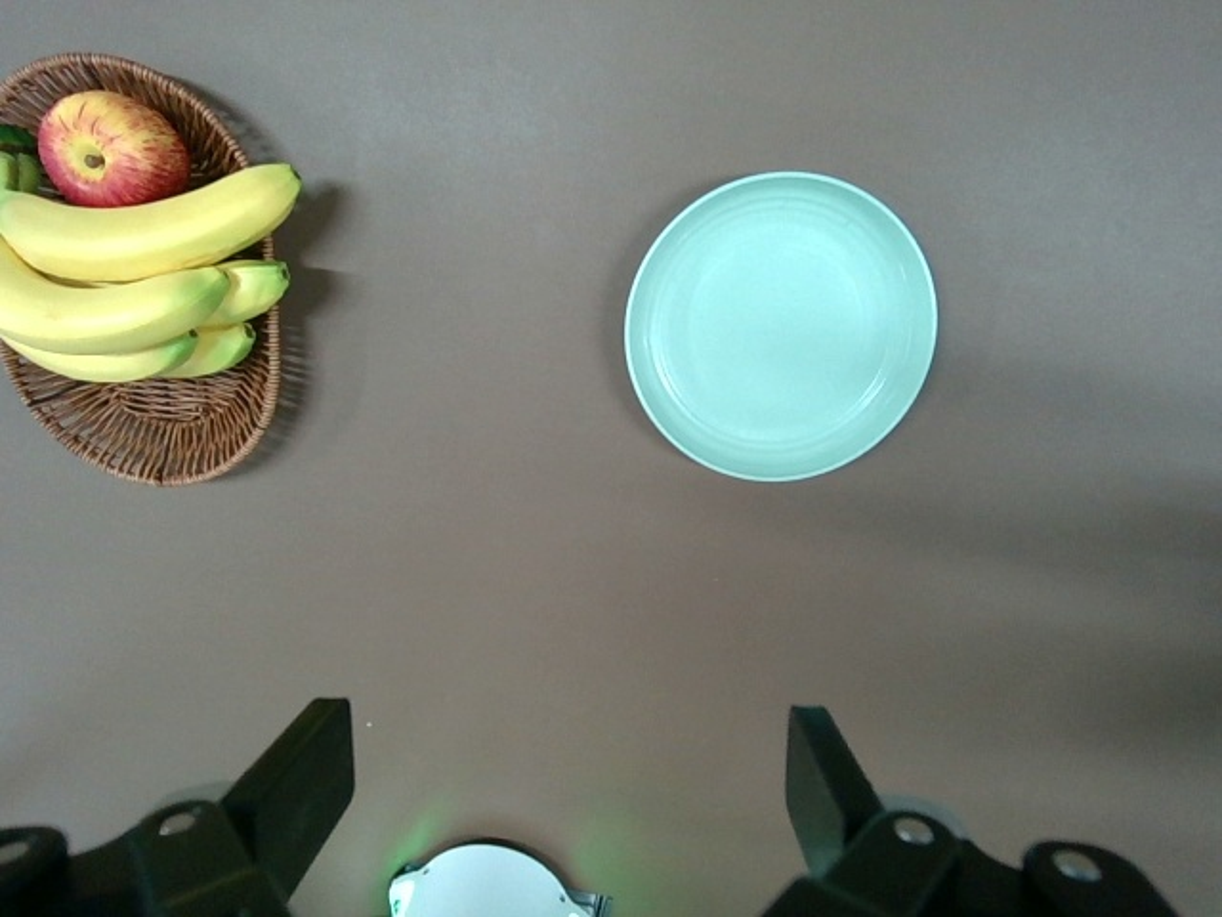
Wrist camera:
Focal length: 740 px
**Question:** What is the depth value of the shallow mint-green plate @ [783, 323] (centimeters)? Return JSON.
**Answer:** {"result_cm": 49.6}

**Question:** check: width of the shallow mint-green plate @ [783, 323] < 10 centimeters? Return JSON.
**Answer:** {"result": false}

